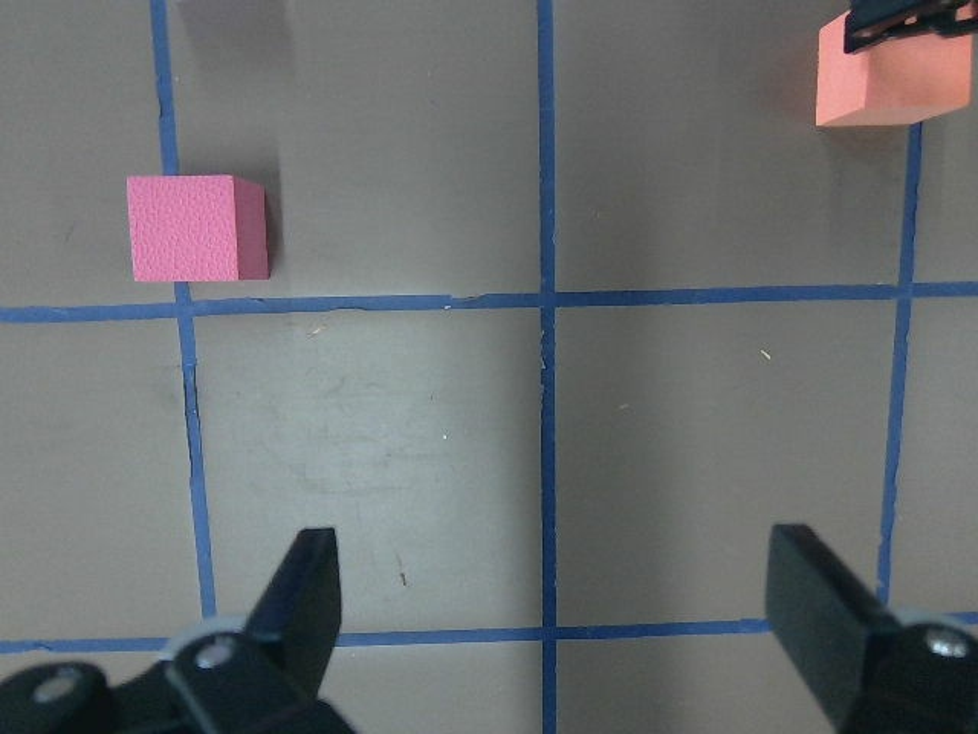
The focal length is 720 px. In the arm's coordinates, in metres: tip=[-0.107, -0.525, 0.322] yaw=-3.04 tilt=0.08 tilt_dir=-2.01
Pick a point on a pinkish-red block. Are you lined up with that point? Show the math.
Pinkish-red block: pixel (196, 228)
Where the gripper would land: (510, 356)
Error right in the picture ≈ -0.178 m
Error up in the picture ≈ 0.085 m
Picture right, in the arm's axes = (cos(yaw), sin(yaw)) = (cos(-3.04), sin(-3.04)) = (-0.995, -0.101)
Picture up, in the arm's axes = (-sin(yaw), cos(yaw)) = (0.101, -0.995)
Move = error right * picture right + error up * picture up = -0.178 * (-0.995, -0.101) + 0.085 * (0.101, -0.995) = (0.186, -0.067) m
New position = tip + move = (-0.107, -0.525) + (0.186, -0.067) = (0.079, -0.592) m
Distance to move = sqrt(0.186^2 + (-0.067)^2) = 0.198 m
Lined up (within 0.02 m)? 0.198 >= 0.02, so no
